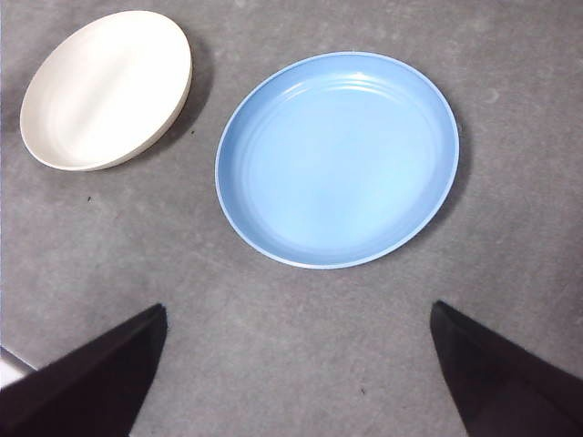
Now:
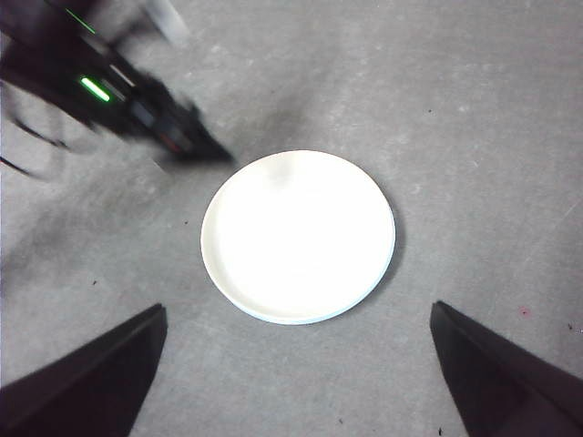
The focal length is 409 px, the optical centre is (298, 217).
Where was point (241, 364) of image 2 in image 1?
[248, 309]
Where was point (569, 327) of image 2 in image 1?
out of view
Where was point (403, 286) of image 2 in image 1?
[460, 229]
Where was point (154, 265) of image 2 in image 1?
[154, 182]
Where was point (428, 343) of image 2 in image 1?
[487, 306]
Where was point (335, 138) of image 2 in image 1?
[387, 23]
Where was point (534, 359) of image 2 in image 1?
on the gripper
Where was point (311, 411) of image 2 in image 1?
[327, 374]
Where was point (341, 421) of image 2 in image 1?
[363, 390]
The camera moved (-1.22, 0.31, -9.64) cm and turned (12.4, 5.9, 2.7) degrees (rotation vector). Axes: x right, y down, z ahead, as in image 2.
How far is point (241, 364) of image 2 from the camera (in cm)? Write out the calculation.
Match in image 1: (248, 309)
Lens distortion: small
Without the rotation = (248, 309) rotated by (-12.4, -5.9, -2.7) degrees = (206, 415)
Parallax in y = 415 - 364 = 51 px
Pixels from centre = 415 - 217 = 198 px
Depth = (focal length · move down - pixels from centre · move ahead) / parallax = (409 · 0.31 - 198 · (-9.64)) / 51 = (126.79 - (-1908.72)) / 51 = 2035.51 / 51 = 39.9 cm
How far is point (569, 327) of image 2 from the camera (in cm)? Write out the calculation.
Match in image 1: out of view, so can't triangulate
Depth ≈ 36.4 cm
